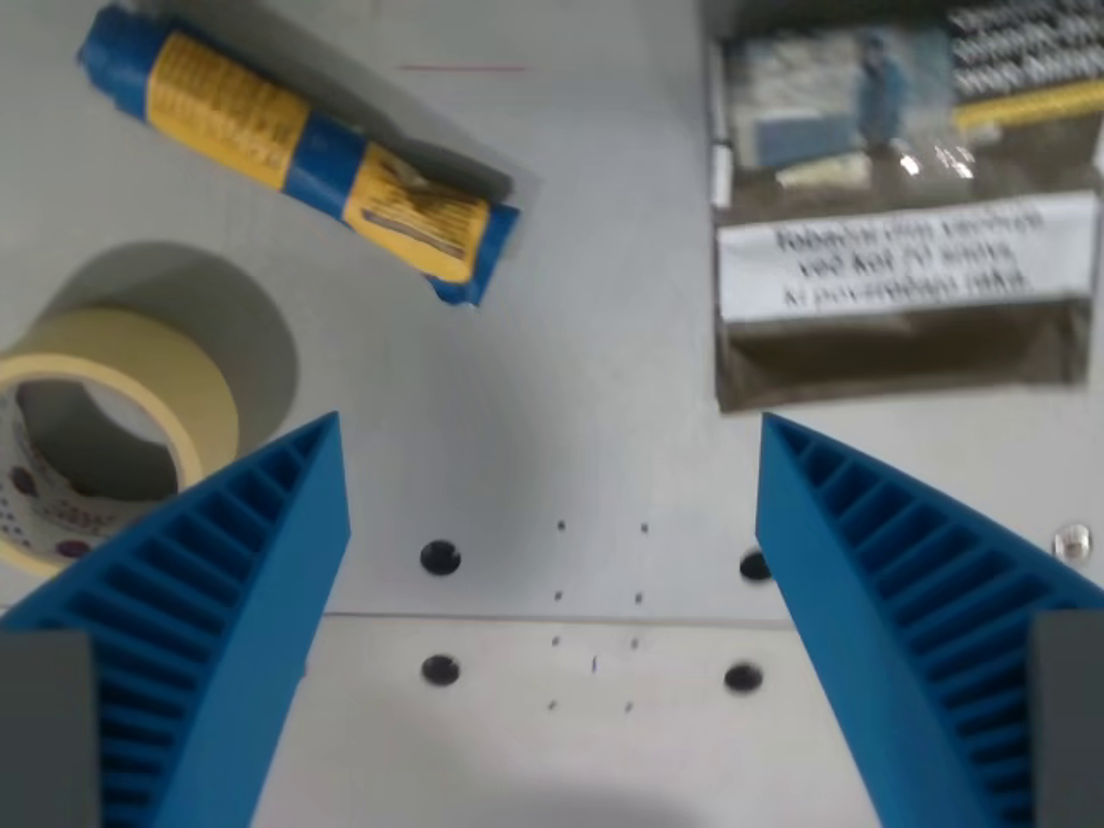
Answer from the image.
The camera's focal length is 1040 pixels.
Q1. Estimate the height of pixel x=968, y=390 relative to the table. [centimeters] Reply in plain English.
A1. Measured up from the table, pixel x=968, y=390 is at 0.0cm.

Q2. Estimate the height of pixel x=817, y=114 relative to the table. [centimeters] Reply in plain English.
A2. Measured up from the table, pixel x=817, y=114 is at 2.7cm.

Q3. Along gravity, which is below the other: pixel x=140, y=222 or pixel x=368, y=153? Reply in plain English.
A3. Of pixel x=140, y=222 and pixel x=368, y=153, pixel x=140, y=222 is lower.

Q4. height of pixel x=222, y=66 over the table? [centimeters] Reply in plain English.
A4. Measured up from the table, pixel x=222, y=66 is at 2.4cm.

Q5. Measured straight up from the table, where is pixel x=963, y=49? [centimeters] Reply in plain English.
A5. Measured up from the table, pixel x=963, y=49 is at 3.0cm.

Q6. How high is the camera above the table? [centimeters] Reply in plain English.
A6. The camera is 38.8cm above the table.

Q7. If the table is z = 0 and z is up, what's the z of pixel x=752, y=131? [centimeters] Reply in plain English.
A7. Relative to the table, the height of pixel x=752, y=131 is 2.4cm.

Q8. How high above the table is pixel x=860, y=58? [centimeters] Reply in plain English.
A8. Relative to the table, the height of pixel x=860, y=58 is 3.0cm.

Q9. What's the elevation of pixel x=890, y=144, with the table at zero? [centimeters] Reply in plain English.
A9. Relative to the table, the height of pixel x=890, y=144 is 1.7cm.

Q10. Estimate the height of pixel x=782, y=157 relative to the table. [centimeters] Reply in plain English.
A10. Measured up from the table, pixel x=782, y=157 is at 1.9cm.

